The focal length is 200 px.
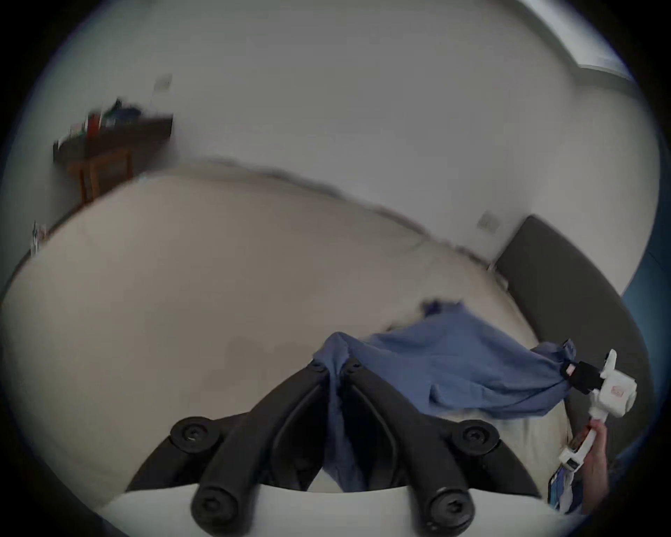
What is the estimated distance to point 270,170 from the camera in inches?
33.18

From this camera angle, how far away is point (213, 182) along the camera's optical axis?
0.579 metres

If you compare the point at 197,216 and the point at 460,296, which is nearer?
the point at 197,216

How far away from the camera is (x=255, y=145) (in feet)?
2.673

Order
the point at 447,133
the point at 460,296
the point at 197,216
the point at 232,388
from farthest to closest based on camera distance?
the point at 447,133 > the point at 460,296 > the point at 197,216 > the point at 232,388

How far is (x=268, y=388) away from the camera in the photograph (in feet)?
0.684

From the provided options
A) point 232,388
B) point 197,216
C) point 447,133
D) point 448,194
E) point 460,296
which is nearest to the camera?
point 232,388

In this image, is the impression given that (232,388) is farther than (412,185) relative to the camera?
No

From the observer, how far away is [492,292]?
28.67 inches

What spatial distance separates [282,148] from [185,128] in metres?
0.637

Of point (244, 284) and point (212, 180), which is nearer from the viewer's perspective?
point (244, 284)

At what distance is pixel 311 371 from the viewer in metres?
0.090

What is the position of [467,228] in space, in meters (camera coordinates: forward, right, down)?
(0.998, 0.782, -0.244)

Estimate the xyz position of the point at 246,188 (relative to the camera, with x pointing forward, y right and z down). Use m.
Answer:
(0.621, -0.317, -0.287)

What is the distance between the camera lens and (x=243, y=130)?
76.3 cm

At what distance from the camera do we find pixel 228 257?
0.354 meters

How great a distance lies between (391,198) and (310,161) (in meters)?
0.449

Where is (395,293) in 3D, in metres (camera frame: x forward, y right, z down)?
(0.458, 0.143, 0.058)

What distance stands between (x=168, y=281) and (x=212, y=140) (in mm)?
960

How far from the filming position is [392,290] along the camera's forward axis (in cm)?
46.4

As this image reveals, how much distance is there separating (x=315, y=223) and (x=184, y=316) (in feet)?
1.449

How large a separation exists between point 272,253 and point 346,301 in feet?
0.610

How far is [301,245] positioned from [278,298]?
181mm
